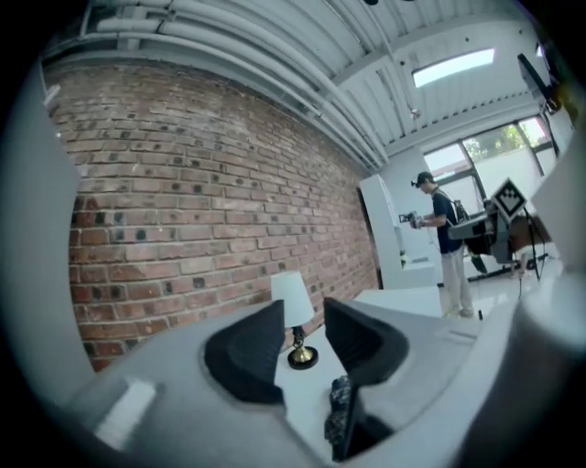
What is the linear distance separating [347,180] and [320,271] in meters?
1.166

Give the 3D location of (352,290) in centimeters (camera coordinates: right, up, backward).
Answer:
(43.7, -49.1, -104.3)

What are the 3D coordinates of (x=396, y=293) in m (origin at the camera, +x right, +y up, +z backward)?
(0.712, -0.466, -0.840)

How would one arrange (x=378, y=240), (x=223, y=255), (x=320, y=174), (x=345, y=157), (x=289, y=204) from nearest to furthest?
1. (x=223, y=255)
2. (x=289, y=204)
3. (x=320, y=174)
4. (x=378, y=240)
5. (x=345, y=157)

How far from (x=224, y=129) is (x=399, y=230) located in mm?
2418

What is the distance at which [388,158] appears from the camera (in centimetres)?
227.5

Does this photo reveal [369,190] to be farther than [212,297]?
Yes

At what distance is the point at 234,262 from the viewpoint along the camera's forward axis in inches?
19.63

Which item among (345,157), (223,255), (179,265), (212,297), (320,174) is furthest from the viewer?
(345,157)

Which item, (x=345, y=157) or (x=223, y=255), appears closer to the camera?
(x=223, y=255)

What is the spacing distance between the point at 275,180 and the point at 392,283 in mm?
1612

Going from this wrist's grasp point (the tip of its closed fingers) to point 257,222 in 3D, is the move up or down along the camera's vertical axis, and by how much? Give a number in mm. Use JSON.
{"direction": "up", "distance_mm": 91}

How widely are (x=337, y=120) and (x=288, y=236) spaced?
4.748ft

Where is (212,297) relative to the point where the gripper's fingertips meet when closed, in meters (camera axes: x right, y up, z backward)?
(-0.312, -0.182, -0.300)

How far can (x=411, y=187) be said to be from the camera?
2060mm

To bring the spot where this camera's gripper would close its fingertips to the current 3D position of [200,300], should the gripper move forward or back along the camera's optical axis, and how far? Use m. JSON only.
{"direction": "forward", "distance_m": 0.268}

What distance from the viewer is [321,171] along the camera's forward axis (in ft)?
3.721

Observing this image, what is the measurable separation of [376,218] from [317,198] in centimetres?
91.3

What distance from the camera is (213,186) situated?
1.640 ft

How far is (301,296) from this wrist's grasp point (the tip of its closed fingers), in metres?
0.390

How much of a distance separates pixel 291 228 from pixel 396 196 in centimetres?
247.5

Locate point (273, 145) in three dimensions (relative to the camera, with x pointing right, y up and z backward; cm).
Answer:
(-16.9, 54.5, -79.4)

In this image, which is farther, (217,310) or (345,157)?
(345,157)

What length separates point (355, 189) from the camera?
163.3 cm

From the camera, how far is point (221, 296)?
0.430 meters

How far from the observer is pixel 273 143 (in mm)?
800

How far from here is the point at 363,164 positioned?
2355 mm
